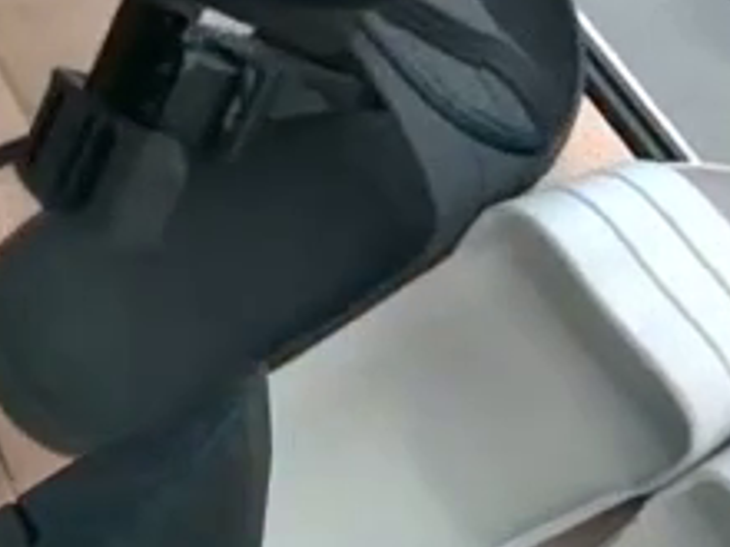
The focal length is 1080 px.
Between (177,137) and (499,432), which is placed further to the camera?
(499,432)

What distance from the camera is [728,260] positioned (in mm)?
342

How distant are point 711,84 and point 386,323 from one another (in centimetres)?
161.8

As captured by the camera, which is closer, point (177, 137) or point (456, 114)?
point (177, 137)

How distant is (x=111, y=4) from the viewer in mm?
595

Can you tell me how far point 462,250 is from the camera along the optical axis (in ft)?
1.180

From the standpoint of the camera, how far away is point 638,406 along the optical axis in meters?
0.333

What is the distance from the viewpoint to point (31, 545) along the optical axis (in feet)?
0.226

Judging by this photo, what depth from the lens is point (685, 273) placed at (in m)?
0.335

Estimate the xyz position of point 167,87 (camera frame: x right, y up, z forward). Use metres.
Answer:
(-0.047, 0.045, 0.263)

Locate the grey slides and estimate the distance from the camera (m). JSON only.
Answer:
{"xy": [522, 363], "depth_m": 0.342}

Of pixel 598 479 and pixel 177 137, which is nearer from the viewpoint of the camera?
pixel 177 137

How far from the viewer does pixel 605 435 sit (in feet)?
1.094

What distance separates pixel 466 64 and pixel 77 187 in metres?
0.133

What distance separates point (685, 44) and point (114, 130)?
1.738 metres

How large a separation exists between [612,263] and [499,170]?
0.171 ft

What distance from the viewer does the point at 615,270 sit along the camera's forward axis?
332 millimetres

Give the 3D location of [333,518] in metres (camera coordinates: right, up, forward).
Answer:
(-0.008, -0.069, 0.310)
